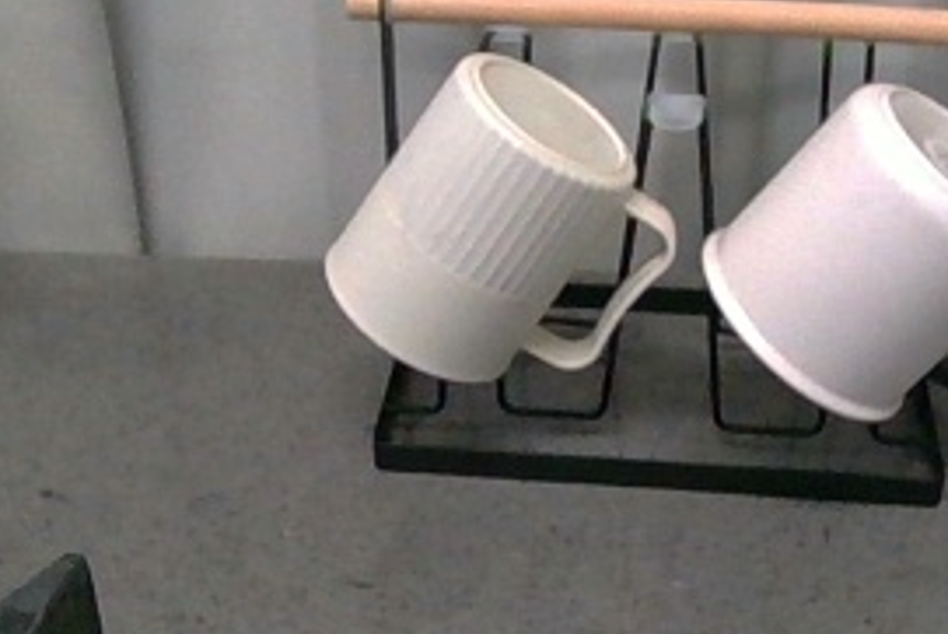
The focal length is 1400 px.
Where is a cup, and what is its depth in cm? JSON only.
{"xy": [508, 173], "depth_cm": 47.0}
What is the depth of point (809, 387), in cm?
48.2
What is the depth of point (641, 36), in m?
0.562
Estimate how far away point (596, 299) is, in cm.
56.9
